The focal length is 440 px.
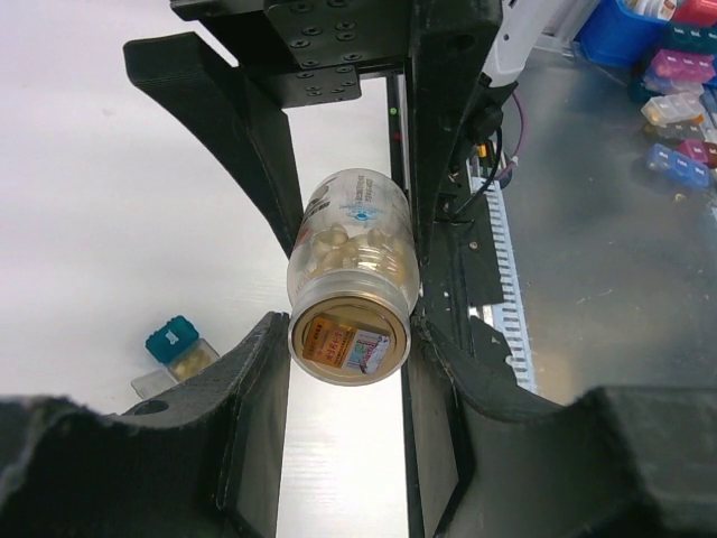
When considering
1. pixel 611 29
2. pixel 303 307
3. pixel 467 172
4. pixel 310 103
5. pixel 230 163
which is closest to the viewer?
pixel 303 307

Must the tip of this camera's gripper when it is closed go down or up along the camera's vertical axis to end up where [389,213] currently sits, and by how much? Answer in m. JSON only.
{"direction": "up", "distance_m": 0.041}

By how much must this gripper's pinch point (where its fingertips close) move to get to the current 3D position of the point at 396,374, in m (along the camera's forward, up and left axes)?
(0.282, -0.083, -0.039)

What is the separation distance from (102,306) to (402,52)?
367 mm

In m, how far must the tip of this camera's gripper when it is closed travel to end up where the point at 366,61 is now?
0.10

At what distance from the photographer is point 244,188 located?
0.555ft

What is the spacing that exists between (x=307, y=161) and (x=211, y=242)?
0.495 ft

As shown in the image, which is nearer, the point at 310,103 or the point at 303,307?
the point at 303,307

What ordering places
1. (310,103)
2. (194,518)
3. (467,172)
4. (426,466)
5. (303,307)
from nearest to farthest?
(194,518), (426,466), (303,307), (310,103), (467,172)

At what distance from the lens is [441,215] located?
0.52m

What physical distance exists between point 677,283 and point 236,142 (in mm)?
605

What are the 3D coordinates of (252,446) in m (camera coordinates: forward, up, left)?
(0.084, -0.034, 0.021)

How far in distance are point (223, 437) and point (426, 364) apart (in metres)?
0.05

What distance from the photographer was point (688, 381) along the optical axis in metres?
0.50

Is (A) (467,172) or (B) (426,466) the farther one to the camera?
(A) (467,172)

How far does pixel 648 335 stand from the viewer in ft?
1.68

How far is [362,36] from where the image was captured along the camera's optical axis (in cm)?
13.8

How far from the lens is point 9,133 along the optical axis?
0.45 meters

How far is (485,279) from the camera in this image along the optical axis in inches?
19.54

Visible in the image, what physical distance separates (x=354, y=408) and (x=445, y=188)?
0.28 meters

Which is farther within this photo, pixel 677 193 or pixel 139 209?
pixel 677 193

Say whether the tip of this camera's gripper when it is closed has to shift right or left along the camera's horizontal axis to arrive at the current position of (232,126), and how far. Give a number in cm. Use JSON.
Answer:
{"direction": "left", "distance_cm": 3.8}

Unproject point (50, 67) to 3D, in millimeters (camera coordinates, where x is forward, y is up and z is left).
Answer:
(499, 233, 354)

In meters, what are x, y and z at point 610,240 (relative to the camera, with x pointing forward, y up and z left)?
(0.563, 0.040, -0.323)

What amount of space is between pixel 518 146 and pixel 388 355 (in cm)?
53.7

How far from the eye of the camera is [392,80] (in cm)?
60.8

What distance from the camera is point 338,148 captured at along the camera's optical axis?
0.54 meters
